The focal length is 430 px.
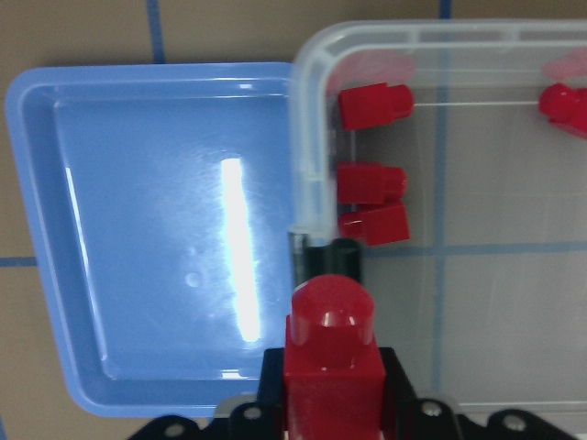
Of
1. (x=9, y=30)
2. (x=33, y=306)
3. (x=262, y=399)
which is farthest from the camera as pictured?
(x=33, y=306)

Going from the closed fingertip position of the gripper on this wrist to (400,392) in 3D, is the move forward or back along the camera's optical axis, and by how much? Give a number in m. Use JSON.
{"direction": "back", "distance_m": 0.036}

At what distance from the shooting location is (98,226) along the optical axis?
0.390m

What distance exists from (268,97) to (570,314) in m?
0.357

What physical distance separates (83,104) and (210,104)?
10.6 cm

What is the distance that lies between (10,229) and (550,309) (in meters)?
0.521

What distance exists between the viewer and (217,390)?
1.415 feet

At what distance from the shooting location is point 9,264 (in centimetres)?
40.5

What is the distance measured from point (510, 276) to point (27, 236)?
456 millimetres

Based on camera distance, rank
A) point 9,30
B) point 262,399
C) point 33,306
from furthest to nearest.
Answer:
point 33,306 → point 9,30 → point 262,399

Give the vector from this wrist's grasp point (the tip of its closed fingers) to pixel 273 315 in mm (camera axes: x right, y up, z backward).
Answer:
(-34, -35, -258)

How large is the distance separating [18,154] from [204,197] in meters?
0.155

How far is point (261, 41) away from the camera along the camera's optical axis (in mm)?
346

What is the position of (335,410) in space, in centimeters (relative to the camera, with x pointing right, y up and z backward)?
(1.3, -6.2, -14.1)

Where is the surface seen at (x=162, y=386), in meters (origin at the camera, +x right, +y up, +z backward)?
(-0.135, -0.168, -0.433)

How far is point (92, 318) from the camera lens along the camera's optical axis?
0.417 m

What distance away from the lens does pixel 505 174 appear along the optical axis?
37.5cm

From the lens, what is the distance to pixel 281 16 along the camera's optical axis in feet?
1.120

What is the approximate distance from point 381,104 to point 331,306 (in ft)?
0.765

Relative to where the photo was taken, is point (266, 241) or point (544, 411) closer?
point (266, 241)

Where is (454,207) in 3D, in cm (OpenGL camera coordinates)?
(14.2, 1.3, -38.2)

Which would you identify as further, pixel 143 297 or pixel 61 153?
pixel 143 297

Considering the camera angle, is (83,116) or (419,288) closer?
(83,116)

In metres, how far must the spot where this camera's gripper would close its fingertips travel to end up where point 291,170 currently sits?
0.240

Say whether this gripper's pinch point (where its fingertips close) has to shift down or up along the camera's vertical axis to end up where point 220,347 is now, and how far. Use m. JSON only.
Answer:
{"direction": "down", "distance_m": 0.070}

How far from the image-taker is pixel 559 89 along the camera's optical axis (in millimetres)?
344

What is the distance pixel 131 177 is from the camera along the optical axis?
0.378 meters
